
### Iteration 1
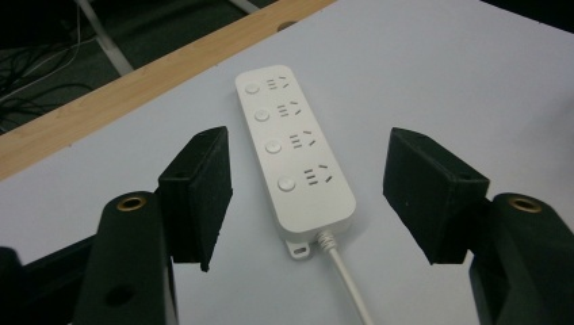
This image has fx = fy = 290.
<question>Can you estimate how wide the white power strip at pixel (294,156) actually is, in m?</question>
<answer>Roughly 0.069m.</answer>

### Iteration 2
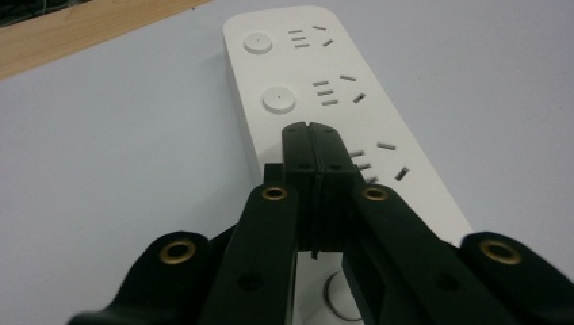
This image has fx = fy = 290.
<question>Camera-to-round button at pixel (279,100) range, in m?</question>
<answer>Roughly 0.132m.</answer>
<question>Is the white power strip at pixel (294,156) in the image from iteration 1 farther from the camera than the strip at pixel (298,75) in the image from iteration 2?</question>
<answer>Yes.</answer>
